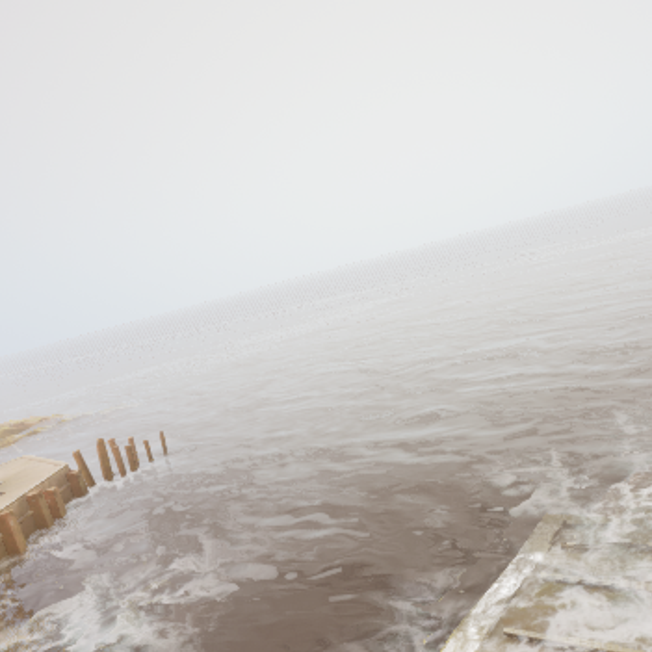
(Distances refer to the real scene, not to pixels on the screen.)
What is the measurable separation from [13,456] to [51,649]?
33.6m

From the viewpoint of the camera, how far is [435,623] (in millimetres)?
11311

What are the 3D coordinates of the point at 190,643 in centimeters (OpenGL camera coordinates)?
(-279, -682, -1283)

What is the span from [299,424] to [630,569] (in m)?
21.6

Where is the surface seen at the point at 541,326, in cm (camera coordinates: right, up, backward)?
(1436, -12, -3767)

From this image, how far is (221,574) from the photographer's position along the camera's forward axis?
53.6 ft

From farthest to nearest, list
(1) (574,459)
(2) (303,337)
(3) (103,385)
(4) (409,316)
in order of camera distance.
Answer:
(3) (103,385) > (2) (303,337) > (4) (409,316) > (1) (574,459)

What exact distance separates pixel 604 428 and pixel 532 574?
9424 millimetres

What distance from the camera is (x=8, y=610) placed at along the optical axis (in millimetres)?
18413

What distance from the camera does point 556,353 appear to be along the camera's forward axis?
2940cm

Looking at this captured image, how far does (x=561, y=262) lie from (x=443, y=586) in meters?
70.7

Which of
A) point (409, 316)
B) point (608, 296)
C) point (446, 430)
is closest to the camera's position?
point (446, 430)

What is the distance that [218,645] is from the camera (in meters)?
12.5

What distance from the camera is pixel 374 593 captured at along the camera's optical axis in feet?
42.8

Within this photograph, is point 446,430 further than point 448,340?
No

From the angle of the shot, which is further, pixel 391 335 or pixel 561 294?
pixel 391 335

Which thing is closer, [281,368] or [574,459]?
[574,459]

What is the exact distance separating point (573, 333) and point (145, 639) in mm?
27526

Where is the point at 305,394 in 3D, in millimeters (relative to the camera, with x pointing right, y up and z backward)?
(-1014, -4440, -37366)

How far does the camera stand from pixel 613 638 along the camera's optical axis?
8210 mm

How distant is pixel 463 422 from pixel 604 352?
9301mm

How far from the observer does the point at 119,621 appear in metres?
14.7

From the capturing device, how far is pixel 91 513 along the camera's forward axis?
24440 mm
